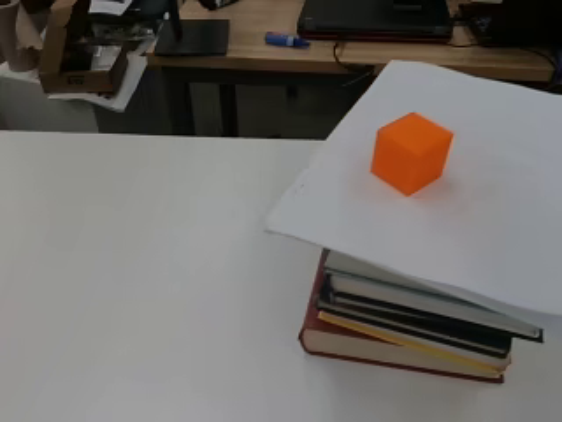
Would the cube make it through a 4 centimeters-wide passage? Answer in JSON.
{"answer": false}

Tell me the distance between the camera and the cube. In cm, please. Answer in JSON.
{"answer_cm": 38.5}

